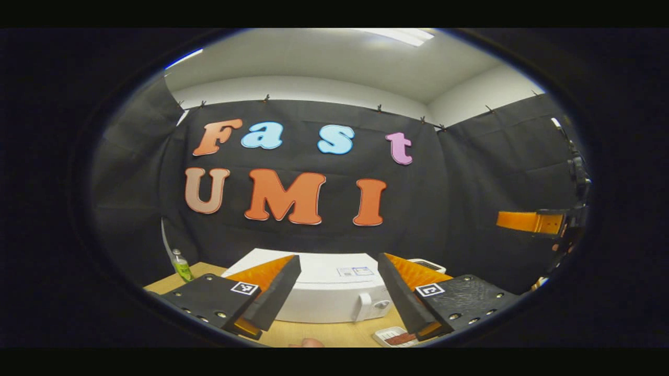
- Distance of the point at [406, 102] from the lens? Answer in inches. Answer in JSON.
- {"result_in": 52.1}
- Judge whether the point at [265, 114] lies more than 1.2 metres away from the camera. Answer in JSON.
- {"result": false}
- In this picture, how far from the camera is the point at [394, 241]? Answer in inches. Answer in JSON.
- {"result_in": 33.1}
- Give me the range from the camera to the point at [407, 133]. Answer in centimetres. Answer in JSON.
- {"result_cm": 94.8}
